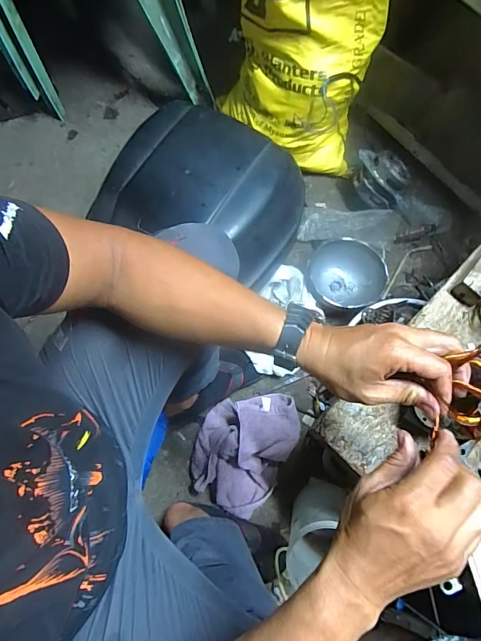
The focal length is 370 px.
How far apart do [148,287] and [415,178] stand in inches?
34.96

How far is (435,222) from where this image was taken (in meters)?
0.962

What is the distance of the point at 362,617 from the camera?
0.959 ft

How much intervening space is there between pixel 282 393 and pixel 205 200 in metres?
0.461

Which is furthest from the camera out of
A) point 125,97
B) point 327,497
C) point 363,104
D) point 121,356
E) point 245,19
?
point 125,97

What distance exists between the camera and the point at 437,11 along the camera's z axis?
0.718m

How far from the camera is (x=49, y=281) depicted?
0.314 m

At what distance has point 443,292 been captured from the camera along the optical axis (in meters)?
0.579

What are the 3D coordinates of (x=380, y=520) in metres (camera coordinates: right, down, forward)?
(0.110, 0.157, 0.295)

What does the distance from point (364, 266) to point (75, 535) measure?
78.7 cm

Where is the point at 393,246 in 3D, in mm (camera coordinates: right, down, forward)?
(389, -187, 951)

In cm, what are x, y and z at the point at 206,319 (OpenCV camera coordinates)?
(-3.5, -0.1, 38.5)

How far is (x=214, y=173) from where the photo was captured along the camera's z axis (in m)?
0.667

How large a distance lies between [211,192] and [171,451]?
1.859ft

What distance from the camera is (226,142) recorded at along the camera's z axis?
27.03 inches

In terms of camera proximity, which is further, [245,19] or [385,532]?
[245,19]

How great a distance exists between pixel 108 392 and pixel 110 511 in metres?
0.146

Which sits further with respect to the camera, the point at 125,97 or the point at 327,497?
the point at 125,97

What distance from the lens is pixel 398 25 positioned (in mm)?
794

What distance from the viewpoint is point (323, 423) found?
537mm

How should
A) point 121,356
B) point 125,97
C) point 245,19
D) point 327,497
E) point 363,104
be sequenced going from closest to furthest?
point 121,356 → point 327,497 → point 245,19 → point 363,104 → point 125,97

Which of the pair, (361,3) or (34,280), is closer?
(34,280)

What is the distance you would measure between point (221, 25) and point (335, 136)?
28.88 inches
